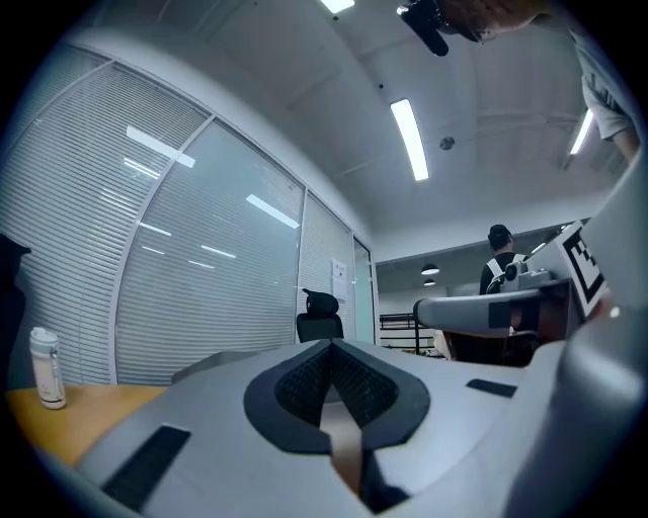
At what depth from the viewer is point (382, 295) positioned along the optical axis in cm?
534.8

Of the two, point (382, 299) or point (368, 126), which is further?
point (382, 299)

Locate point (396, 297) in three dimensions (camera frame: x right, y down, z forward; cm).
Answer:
(247.4, 131.3, 505.0)

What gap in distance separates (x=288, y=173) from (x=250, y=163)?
1.327 feet

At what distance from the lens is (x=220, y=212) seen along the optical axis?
0.785 meters

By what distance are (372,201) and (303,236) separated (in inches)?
100.94

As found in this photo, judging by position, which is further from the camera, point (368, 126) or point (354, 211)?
point (354, 211)

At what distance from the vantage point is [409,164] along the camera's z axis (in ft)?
7.659

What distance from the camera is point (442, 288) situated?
14.558 feet

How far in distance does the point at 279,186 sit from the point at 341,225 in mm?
1113

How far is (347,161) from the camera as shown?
242.6 cm

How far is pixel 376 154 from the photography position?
2256 millimetres

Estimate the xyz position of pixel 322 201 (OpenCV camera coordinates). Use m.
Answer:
(-0.046, -0.707, 1.752)

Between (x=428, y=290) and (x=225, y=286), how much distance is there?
18.497 ft

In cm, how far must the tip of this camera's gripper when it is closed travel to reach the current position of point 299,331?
63.7

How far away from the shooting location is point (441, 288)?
4449mm

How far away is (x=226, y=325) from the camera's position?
703mm

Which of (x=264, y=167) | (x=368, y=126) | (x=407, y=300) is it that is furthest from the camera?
(x=407, y=300)

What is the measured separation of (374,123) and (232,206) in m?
2.343

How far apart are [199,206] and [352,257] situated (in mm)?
1904

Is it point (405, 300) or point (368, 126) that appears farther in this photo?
point (405, 300)

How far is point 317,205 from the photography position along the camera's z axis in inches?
66.83

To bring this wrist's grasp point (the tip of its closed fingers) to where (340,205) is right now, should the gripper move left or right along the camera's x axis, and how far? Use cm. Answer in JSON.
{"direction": "right", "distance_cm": 21.0}

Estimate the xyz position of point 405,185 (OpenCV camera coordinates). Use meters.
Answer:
(1.642, -1.569, 2.781)

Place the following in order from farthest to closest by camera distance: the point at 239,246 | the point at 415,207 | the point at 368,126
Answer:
1. the point at 415,207
2. the point at 368,126
3. the point at 239,246

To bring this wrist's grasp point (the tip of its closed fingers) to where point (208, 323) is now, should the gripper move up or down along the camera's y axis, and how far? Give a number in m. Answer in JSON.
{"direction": "down", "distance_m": 0.263}

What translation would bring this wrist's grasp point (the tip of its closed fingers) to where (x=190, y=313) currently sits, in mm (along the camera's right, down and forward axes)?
(-660, 199, 462)
